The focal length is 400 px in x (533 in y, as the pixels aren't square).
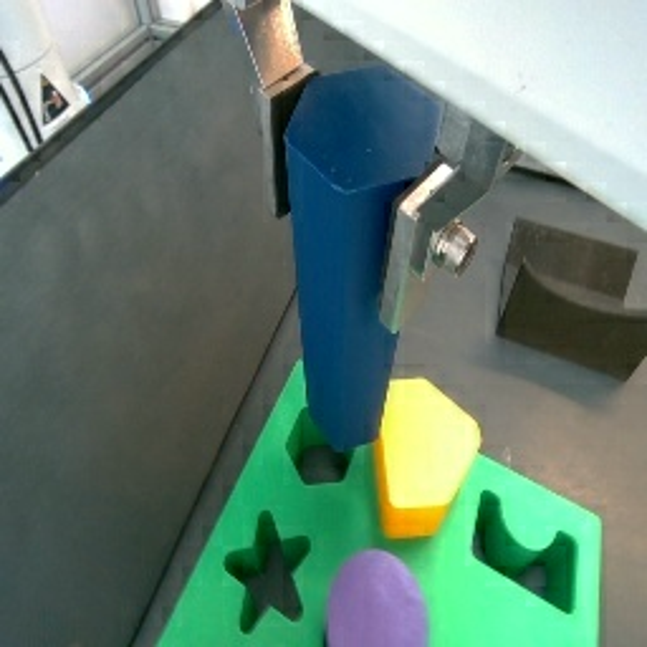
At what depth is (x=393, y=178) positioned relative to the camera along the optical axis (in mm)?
119

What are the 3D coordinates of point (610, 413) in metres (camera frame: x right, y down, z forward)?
(0.266, 0.059, 0.354)

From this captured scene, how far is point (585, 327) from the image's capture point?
354 mm

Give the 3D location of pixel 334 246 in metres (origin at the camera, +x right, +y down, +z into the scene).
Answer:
(0.006, -0.020, 0.133)

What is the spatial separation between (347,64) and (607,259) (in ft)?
1.230

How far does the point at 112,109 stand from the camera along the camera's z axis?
12.73 inches

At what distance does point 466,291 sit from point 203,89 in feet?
1.030

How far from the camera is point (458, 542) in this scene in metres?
0.256

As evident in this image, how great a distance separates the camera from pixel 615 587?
0.936ft

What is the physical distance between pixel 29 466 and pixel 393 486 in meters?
0.228

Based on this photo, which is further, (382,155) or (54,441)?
(54,441)

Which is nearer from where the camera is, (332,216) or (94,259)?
(332,216)

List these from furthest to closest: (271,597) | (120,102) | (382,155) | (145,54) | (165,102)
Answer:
(145,54)
(165,102)
(120,102)
(271,597)
(382,155)

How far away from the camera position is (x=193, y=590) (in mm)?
247

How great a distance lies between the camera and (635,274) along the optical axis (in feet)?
1.430

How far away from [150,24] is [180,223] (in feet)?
2.417

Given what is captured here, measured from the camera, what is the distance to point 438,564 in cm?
25.0

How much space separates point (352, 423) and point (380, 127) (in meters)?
0.123

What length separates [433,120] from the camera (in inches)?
5.20

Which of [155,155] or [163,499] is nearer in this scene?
[163,499]

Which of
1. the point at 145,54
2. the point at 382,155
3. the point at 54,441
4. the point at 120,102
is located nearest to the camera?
the point at 382,155

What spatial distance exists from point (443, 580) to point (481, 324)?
22.1 centimetres

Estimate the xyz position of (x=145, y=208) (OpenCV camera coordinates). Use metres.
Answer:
(-0.142, -0.074, 0.329)
